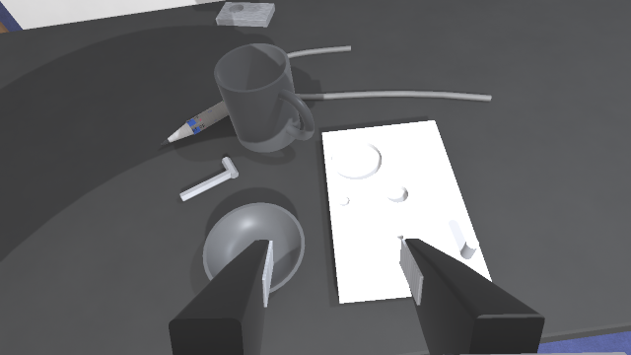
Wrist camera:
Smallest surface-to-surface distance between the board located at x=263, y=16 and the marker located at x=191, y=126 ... 6.5 inches
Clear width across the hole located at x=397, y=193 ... 0.8 inches
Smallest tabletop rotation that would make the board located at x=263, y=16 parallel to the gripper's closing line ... 13 deg
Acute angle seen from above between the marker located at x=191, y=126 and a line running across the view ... 39 deg
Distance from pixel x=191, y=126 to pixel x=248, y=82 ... 3.2 inches
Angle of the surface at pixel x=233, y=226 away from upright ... 37 deg
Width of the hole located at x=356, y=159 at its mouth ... 2.0 inches
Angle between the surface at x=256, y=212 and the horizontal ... 59 deg
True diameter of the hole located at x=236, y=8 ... 0.9 inches
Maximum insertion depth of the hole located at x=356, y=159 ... 0.2 inches
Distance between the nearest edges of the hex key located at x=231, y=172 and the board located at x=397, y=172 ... 3.5 inches
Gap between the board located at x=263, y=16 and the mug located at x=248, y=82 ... 6.6 inches
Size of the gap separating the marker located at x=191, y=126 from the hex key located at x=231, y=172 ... 2.2 inches
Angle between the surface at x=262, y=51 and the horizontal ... 90 deg
